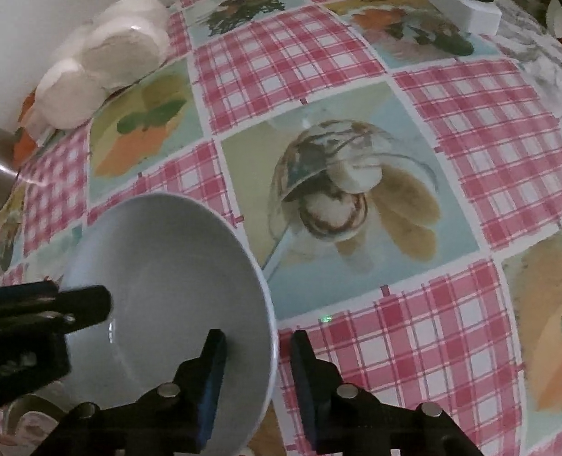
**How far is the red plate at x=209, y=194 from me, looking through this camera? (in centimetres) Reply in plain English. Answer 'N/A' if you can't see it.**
N/A

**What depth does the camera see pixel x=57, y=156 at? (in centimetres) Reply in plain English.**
Seen from the camera, pixel x=57, y=156 lies at a depth of 23.0cm.

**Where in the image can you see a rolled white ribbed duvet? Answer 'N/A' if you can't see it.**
N/A

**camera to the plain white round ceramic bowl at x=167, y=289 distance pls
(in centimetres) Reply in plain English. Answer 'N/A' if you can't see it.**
The distance between the lens and the plain white round ceramic bowl at x=167, y=289 is 12.6cm.

